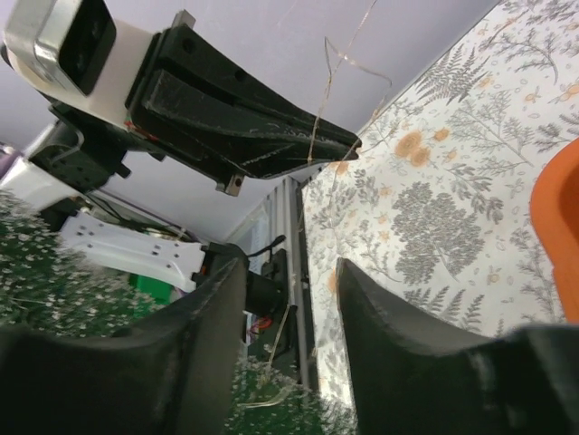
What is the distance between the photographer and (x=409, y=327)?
0.08 meters

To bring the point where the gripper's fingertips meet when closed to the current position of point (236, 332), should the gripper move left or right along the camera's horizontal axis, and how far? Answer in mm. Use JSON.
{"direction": "left", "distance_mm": 18}

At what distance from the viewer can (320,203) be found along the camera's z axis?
633 mm

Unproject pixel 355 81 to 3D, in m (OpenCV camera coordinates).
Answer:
(0.116, -0.259, 0.654)

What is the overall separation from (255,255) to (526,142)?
0.47m

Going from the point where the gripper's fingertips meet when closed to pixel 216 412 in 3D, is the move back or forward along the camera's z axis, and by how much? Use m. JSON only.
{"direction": "back", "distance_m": 0.052}

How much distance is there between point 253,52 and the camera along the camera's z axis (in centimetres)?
61.3

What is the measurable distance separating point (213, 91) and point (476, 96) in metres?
0.38

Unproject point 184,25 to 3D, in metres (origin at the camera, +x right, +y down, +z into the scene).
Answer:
(-0.059, -0.106, 0.191)

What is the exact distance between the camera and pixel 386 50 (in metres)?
0.62

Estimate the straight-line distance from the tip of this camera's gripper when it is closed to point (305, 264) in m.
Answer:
0.44

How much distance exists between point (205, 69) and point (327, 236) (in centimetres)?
40.4

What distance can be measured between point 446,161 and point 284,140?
300mm

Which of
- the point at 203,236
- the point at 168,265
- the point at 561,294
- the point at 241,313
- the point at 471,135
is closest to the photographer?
the point at 241,313

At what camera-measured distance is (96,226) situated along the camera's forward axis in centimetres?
49.6

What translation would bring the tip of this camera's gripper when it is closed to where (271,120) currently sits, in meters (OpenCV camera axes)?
(-0.011, -0.078, 0.058)

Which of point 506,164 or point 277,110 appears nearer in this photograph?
point 277,110

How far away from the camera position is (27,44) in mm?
146

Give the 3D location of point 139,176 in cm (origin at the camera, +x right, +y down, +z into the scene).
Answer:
(-34.4, -10.1, 79.1)

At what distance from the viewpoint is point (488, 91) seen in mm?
438

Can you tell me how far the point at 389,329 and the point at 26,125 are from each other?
851 millimetres

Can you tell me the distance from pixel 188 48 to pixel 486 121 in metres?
0.36

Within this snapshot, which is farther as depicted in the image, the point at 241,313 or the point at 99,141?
the point at 99,141

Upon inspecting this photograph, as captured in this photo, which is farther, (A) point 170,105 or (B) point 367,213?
(B) point 367,213

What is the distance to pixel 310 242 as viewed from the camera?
603 millimetres

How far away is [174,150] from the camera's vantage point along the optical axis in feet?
0.72

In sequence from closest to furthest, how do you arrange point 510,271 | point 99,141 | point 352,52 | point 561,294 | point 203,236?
point 561,294, point 99,141, point 510,271, point 352,52, point 203,236
